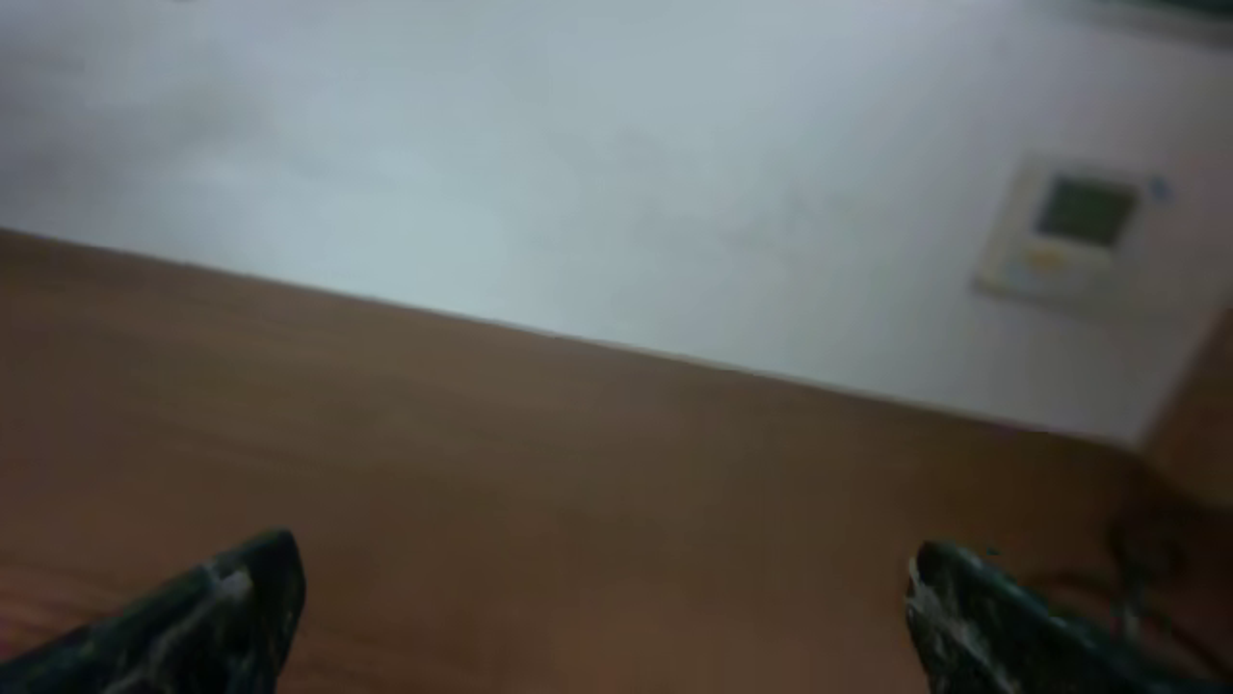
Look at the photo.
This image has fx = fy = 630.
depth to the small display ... 0.566 m
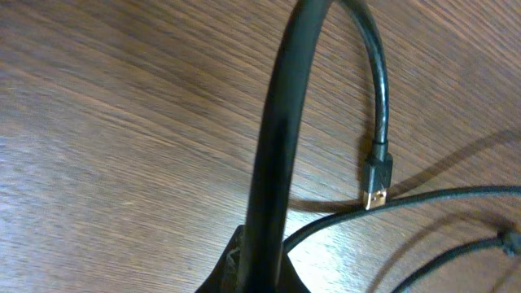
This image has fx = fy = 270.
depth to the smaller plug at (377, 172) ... 0.141 m
